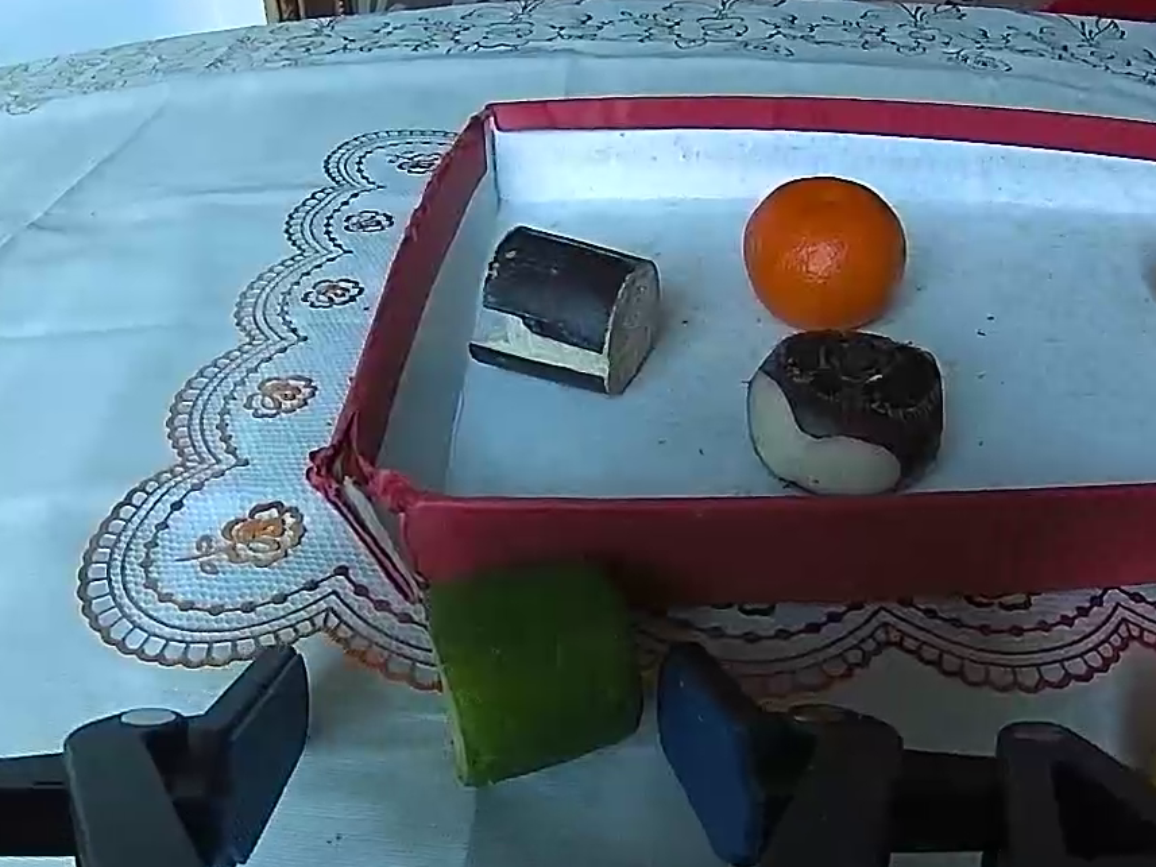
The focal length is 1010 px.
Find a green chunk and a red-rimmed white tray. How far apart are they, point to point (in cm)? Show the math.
Green chunk: at (534, 650), depth ~ 14.5 cm
Red-rimmed white tray: at (1118, 444), depth ~ 20.7 cm
Difference across the image ~ 14.8 cm
Depth difference = 20.7 - 14.5 = 6.2 cm
Straight-line distance = sqrt(difference across the image**2 + depth difference**2) = sqrt(14.8**2 + 6.2**2) = 16.0 cm
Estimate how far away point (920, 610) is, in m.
0.175
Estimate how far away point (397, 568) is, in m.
0.179
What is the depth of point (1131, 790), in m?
0.075
